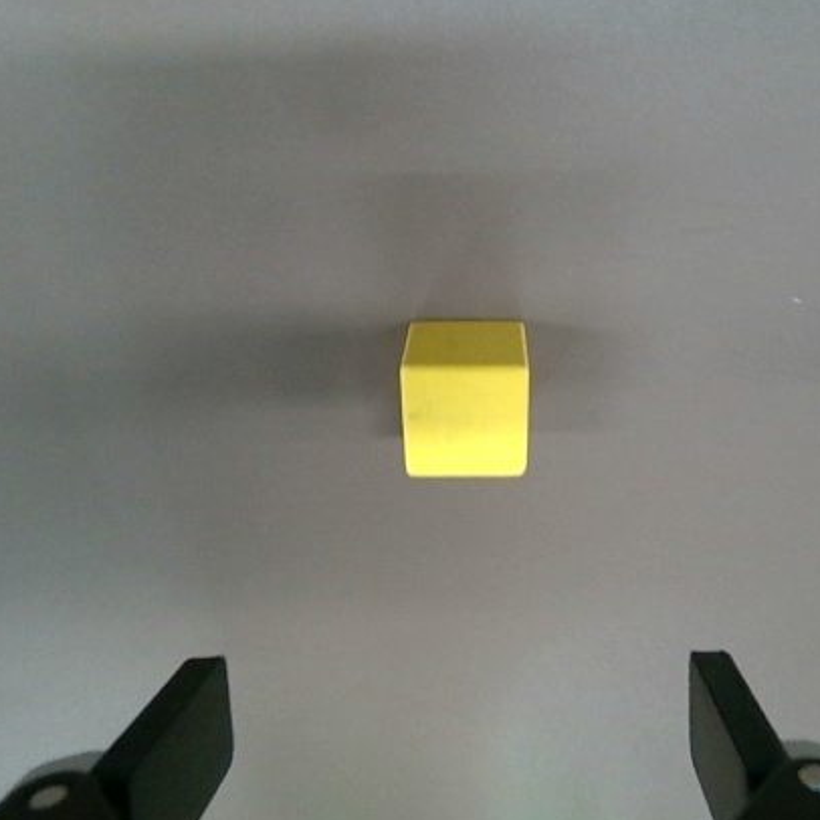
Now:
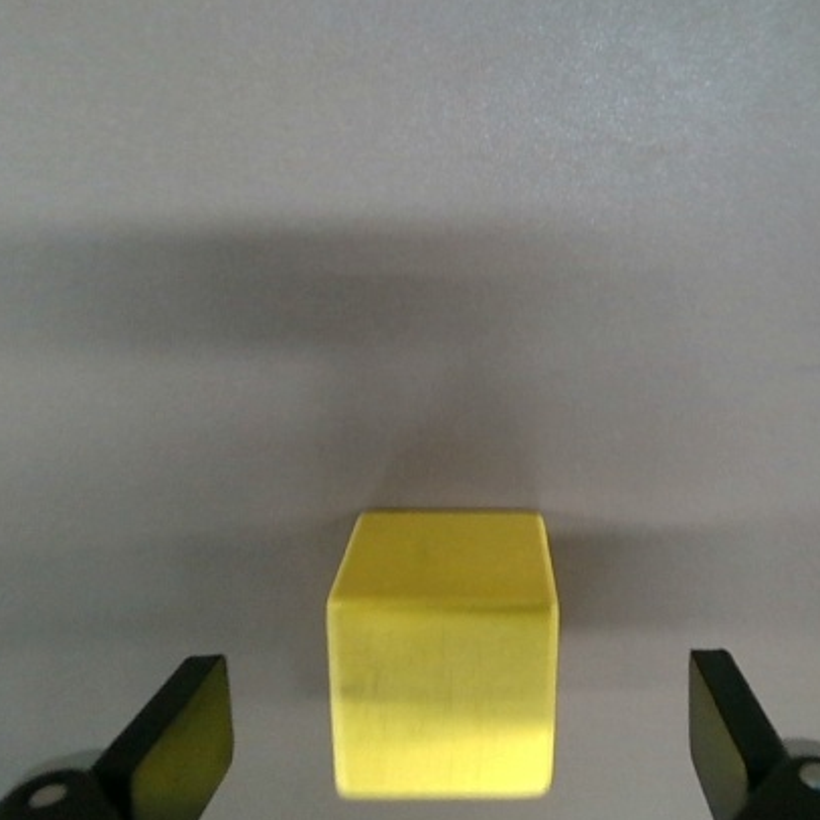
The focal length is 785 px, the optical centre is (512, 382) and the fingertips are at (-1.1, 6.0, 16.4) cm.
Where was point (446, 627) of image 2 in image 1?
[467, 382]
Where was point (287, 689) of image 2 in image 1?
[367, 430]
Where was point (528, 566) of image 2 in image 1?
[513, 350]
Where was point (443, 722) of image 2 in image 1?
[466, 434]
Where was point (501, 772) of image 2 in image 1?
[498, 463]
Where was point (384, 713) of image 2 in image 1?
[433, 429]
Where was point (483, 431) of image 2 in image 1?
[486, 269]
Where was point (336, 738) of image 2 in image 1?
[405, 442]
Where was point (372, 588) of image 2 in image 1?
[424, 360]
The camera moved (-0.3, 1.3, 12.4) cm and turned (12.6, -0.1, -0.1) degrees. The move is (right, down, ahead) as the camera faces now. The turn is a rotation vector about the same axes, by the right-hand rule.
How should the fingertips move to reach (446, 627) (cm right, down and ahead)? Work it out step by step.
Match in image 1: (467, 382)
Lens distortion: small
With the camera's turn undone = (467, 382) rotated by (-12.6, 0.1, 0.1) degrees = (467, 557)
Parallax in y = 557 - 627 = -70 px
Pixels from centre = 557 - 382 = 175 px
Depth = (focal length × move down - pixels from centre × move ahead) / parallax = (785 × 1.3 - 175 × 12.4) / (-70) = (1020.5 - 2170) / (-70) = -1149.5 / (-70) = 16.4 cm
Right of the camera = (x - centre x) × depth / focal length = (446 - 512) × 16.4 / 785 = -1.4 cm
Down from the camera = (y - centre y) × depth / focal length = (627 - 382) × 16.4 / 785 = 5.1 cm
From the fingertips = (right, down, depth) - fingertips = (-1.4, 5.1, 16.4) - (-1.1, 6.0, 16.4) = (-0.3, -0.9, 0.0) cm
Would closing now pinch that exact spot? yes
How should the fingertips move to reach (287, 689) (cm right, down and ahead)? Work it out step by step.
Match in image 1: (367, 430)
Lens distortion: small
With the camera's turn undone = (367, 430) rotated by (-12.6, 0.1, 0.1) degrees = (363, 608)
Parallax in y = 608 - 689 = -81 px
Pixels from centre = 608 - 382 = 226 px
Depth = (focal length × move down - pixels from centre × move ahead) / parallax = (785 × 1.3 - 226 × 12.4) / (-81) = (1020.5 - 2802.4) / (-81) = -1781.9 / (-81) = 22.0 cm
Right of the camera = (x - centre x) × depth / focal length = (287 - 512) × 22.0 / 785 = -6.3 cm
Down from the camera = (y - centre y) × depth / focal length = (689 - 382) × 22.0 / 785 = 8.6 cm
From the fingertips = (right, down, depth) - fingertips = (-6.3, 8.6, 22.0) - (-1.1, 6.0, 16.4) = (-5.2, 2.6, 5.6) cm
Would closing now pinch that exact spot? no
